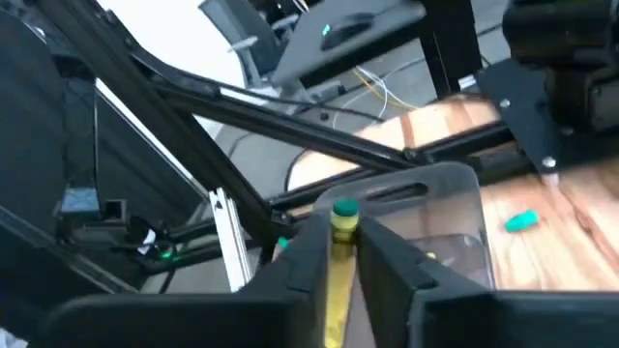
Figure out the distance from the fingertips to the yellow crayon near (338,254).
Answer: 0.011m.
